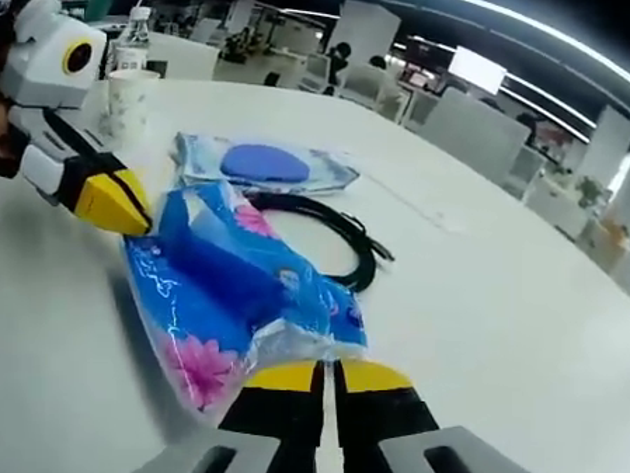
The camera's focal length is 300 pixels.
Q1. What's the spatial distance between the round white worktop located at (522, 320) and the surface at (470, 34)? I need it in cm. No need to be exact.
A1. approx 545 cm

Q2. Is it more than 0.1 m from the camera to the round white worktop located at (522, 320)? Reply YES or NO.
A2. YES

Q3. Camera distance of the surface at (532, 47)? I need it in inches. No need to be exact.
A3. Roughly 117 in from the viewpoint.

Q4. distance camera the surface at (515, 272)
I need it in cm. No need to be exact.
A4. Somewhere near 36 cm.

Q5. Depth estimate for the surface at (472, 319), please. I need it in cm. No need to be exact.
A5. Its depth is about 25 cm.

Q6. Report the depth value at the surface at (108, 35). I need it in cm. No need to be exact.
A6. About 47 cm.

